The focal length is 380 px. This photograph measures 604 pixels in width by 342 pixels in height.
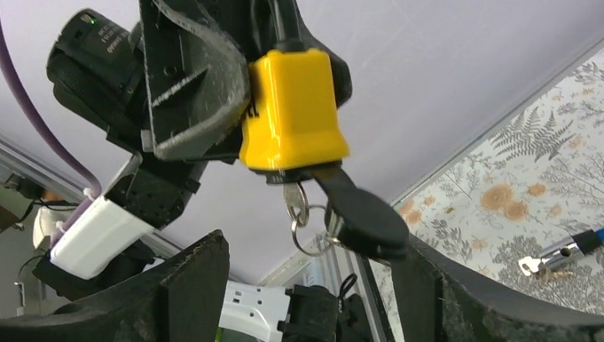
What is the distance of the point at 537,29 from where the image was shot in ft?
2.119

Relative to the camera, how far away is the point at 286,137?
113 mm

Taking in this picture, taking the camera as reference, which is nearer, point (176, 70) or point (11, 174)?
point (176, 70)

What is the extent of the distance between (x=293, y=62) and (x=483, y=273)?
18.52 inches

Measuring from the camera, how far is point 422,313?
10.2 centimetres

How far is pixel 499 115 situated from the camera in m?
0.679

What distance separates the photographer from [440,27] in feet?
2.083

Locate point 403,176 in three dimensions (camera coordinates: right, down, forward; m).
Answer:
(0.207, 0.012, 0.772)

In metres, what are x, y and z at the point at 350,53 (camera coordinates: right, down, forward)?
(0.082, -0.194, 0.646)

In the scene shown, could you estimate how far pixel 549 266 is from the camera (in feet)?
1.360

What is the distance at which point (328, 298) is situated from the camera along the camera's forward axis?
49.7 cm

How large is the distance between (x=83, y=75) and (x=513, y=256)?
49.1 centimetres

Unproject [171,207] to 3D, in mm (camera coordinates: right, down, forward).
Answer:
(-107, 30, 318)

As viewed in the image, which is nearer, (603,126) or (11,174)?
(603,126)

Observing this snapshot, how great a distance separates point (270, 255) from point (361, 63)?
0.453 metres

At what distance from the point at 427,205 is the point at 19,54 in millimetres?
687

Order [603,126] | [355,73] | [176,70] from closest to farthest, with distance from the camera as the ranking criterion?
1. [176,70]
2. [603,126]
3. [355,73]

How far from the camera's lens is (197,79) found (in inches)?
6.01

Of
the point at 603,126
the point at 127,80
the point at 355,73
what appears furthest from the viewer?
the point at 355,73

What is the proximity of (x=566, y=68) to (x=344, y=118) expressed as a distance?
0.364 m

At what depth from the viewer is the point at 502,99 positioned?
0.704m

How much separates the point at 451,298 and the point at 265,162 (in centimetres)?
6.5

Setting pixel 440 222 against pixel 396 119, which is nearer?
pixel 440 222
